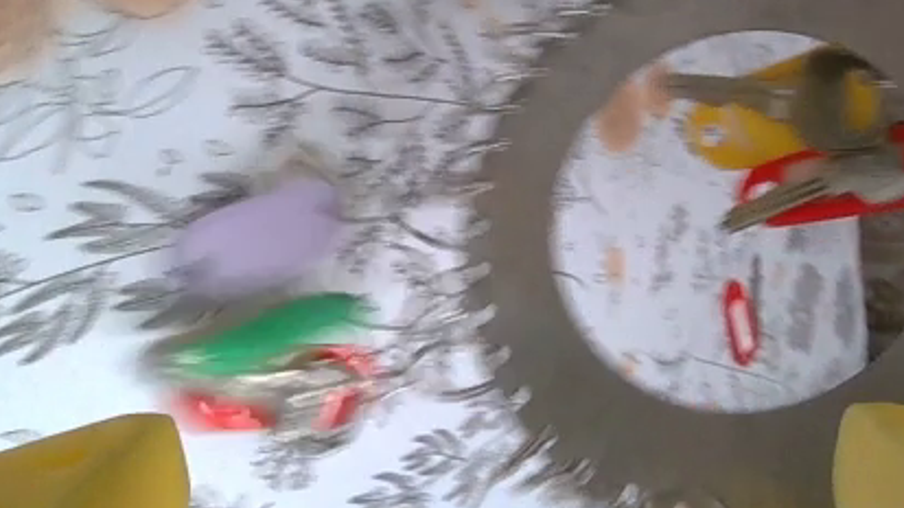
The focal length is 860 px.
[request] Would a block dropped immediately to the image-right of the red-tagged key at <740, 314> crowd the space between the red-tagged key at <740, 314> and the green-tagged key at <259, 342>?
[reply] No.
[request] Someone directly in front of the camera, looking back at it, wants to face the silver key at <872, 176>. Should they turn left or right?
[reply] Left.
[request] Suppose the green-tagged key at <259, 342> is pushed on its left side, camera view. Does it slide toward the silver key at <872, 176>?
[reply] Yes.
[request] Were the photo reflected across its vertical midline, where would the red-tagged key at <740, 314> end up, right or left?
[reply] Left.
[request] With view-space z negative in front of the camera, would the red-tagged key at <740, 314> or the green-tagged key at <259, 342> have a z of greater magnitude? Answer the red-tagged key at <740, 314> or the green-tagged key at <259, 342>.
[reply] The red-tagged key.
